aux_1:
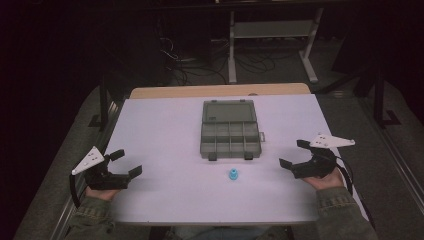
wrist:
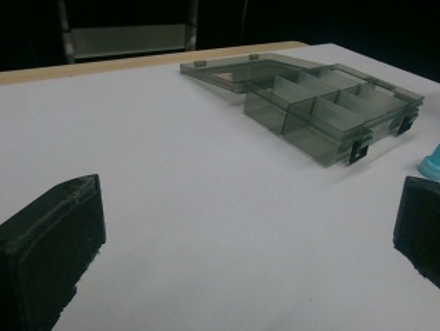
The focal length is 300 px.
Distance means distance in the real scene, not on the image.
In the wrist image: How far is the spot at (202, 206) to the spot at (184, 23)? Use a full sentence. A string stretched from the spot at (202, 206) to the spot at (184, 23) would measure 103.6 cm.
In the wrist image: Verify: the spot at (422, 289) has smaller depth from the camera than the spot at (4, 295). Nope.
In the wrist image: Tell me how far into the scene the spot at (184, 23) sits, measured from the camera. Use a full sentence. The distance between the lens and the spot at (184, 23) is 110.3 cm.
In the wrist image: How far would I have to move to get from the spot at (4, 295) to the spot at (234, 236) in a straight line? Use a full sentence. The estimated distance from the spot at (234, 236) to the spot at (4, 295) is 17.1 cm.
